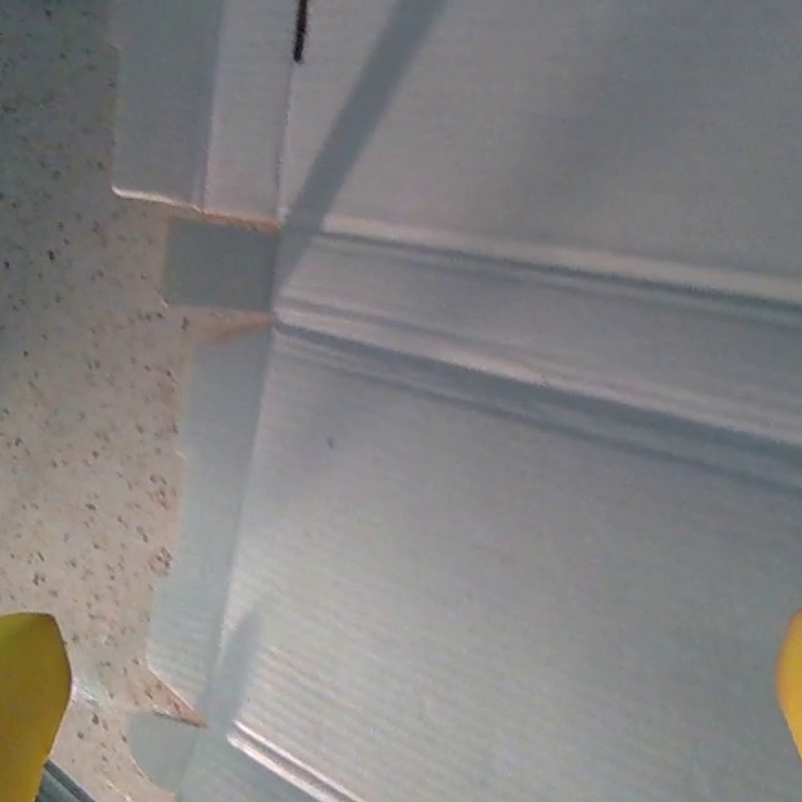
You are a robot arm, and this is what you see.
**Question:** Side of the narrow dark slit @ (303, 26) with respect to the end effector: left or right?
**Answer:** left

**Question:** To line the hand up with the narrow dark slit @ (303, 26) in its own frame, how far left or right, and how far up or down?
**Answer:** left: 1 inch / up: 3 inches

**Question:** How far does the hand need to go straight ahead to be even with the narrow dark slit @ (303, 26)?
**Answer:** 6 inches

